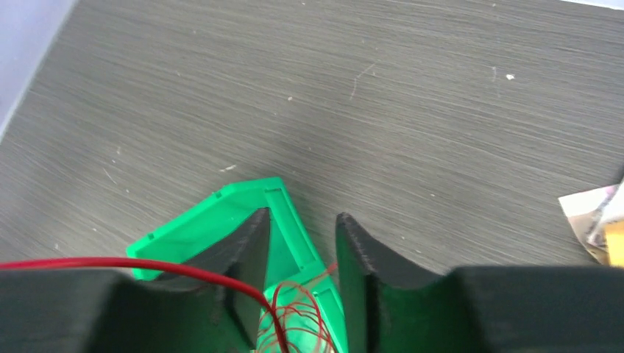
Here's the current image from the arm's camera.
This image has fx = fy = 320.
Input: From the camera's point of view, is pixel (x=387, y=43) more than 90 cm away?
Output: No
